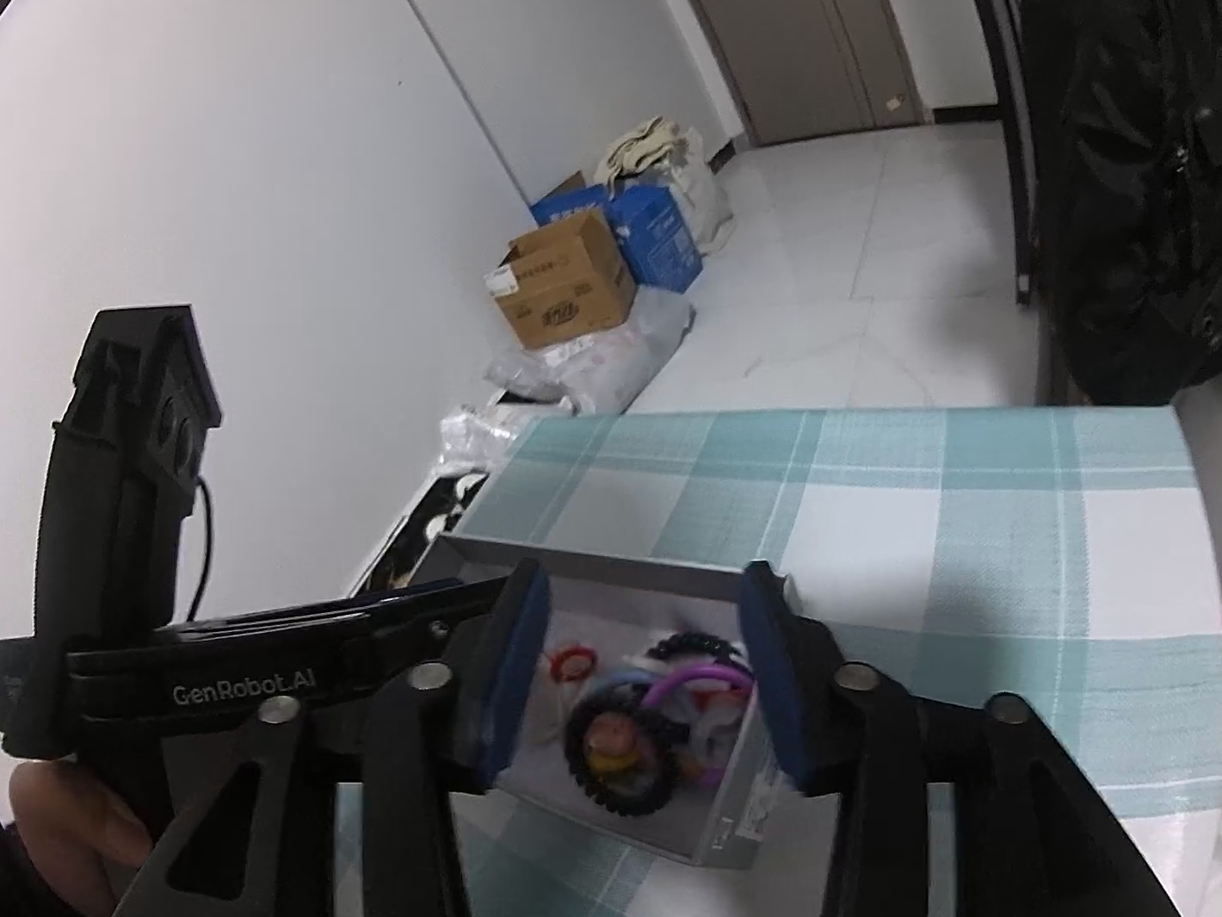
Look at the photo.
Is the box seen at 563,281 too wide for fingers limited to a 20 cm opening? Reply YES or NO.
YES

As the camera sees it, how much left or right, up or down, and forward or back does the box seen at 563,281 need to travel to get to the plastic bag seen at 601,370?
right by 8.3 cm / down by 19.3 cm / back by 1.0 cm

